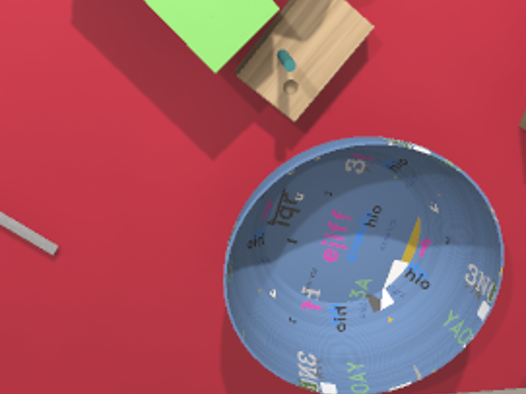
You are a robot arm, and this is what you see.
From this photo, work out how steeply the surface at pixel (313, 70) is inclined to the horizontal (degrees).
0
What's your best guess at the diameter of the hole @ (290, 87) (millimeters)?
8
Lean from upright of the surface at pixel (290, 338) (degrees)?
25
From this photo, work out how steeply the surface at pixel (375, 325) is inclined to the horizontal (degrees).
57
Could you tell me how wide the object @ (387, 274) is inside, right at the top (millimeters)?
136
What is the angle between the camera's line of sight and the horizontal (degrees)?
69
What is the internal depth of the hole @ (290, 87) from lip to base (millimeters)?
4
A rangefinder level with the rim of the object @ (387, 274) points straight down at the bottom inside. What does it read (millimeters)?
55
